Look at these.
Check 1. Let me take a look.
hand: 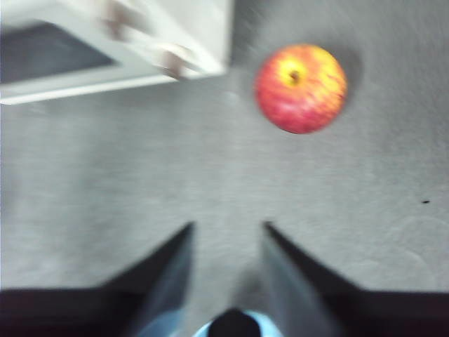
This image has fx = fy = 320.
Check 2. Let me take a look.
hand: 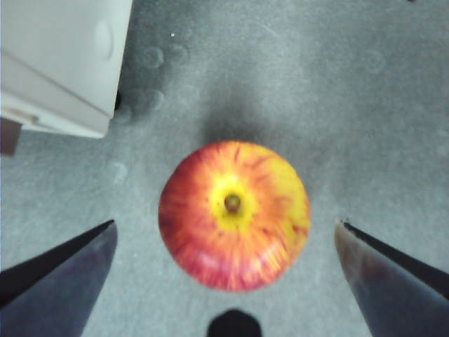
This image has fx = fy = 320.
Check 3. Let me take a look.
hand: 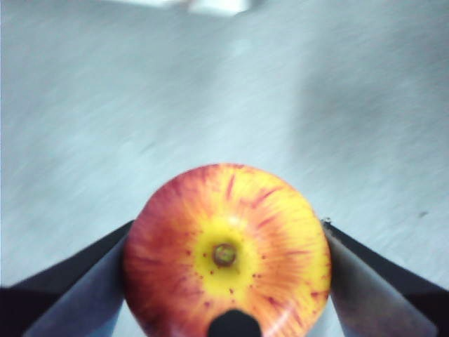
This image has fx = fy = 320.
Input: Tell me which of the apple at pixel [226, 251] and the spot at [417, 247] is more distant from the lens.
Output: the spot at [417, 247]
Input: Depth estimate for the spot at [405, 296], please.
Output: Looks like 7.8 cm.
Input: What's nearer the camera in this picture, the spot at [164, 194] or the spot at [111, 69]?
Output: The spot at [164, 194] is closer to the camera.
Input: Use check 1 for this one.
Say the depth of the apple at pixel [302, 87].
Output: Around 25.2 cm.
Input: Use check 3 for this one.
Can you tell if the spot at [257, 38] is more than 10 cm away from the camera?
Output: Yes
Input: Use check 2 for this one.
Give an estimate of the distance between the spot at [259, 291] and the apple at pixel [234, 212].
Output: I get 7.7 cm.
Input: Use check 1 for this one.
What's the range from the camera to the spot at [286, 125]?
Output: Its depth is about 27.0 cm.
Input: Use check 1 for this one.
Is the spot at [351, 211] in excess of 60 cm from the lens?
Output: No
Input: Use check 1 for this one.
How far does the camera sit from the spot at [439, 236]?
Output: Roughly 25.3 cm.
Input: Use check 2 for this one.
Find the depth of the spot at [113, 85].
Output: 17.9 cm, roughly.
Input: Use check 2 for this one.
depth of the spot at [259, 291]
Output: It's about 19.5 cm away.
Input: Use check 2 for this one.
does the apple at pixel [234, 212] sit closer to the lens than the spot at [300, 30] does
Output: Yes
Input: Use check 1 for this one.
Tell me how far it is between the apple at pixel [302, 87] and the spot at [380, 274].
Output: 16.8 cm or so.
